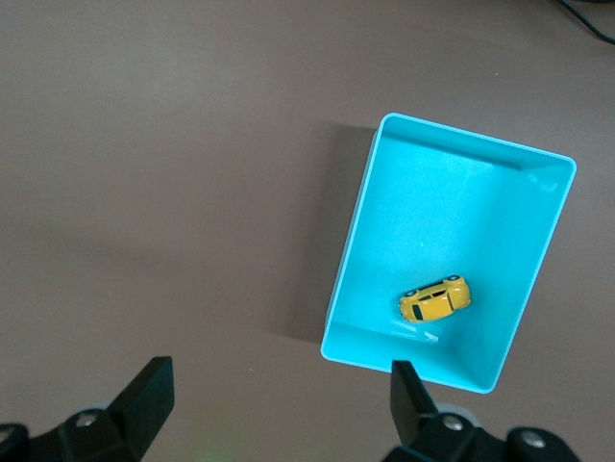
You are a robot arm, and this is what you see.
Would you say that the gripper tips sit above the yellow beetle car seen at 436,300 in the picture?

no

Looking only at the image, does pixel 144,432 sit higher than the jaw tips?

no

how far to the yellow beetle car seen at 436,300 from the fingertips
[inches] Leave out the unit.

16.9

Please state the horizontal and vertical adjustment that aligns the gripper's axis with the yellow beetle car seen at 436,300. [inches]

7.9 to the right, 3.3 down

